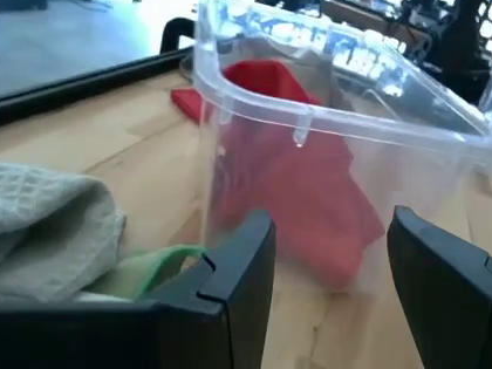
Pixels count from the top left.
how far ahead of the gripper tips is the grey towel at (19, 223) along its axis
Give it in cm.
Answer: 5.4 cm
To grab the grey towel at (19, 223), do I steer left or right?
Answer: Left
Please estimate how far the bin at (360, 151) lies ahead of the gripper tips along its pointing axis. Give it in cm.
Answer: 9.8 cm
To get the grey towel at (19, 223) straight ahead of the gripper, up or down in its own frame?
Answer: Down
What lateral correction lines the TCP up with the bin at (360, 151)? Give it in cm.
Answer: Right: 2.4 cm
